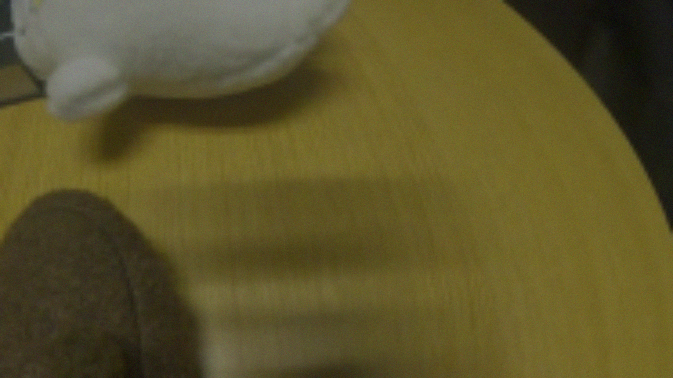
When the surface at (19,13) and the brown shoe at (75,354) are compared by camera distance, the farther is the surface at (19,13).
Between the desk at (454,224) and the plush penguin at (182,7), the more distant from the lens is the desk.
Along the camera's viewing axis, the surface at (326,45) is 28.8 cm out.
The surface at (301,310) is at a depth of 17.6 cm.
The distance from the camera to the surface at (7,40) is 21.3 cm.
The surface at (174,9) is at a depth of 16.3 cm.
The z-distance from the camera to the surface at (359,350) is 17.0 cm.
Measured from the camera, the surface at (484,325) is 18.7 cm away.
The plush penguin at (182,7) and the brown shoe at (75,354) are 16.5 cm apart.
